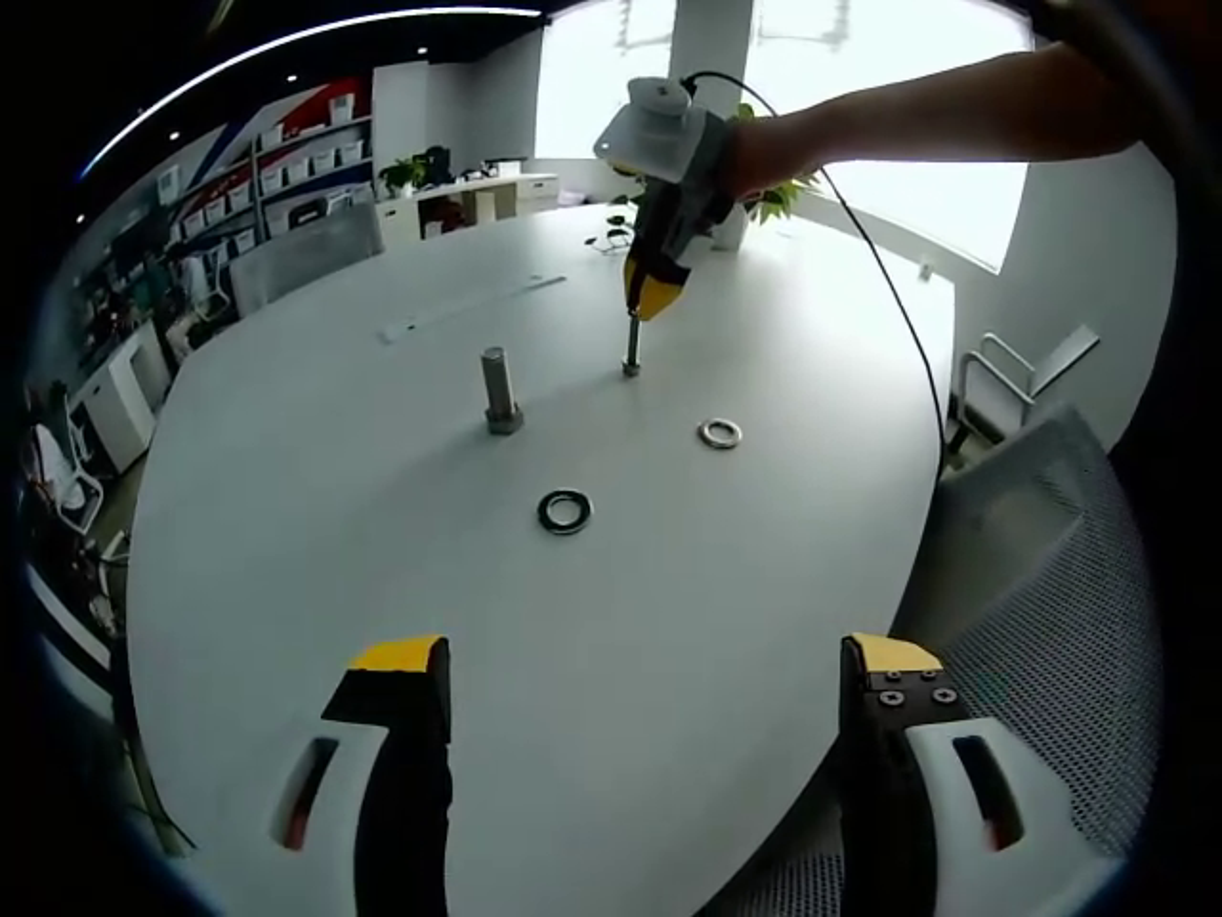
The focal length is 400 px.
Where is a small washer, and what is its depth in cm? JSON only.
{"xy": [562, 495], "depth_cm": 26.0}
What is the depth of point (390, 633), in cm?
18.1
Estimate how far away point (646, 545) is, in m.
0.239
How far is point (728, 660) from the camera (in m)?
0.189
